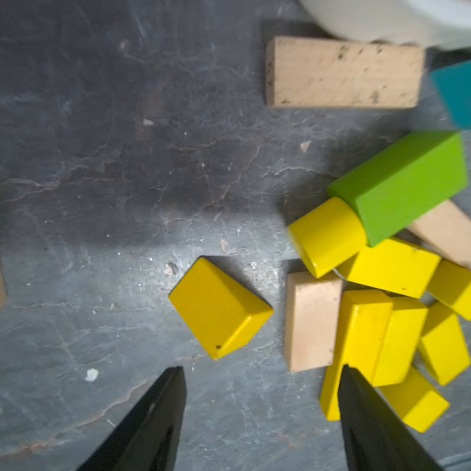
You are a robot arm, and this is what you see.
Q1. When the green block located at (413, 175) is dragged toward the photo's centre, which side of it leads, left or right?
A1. left

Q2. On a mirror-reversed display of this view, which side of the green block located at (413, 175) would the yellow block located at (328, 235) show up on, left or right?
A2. right

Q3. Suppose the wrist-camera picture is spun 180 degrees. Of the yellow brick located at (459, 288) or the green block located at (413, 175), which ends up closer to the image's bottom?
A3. the green block

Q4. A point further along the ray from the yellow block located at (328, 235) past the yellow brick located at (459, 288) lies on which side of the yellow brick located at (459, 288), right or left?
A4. right

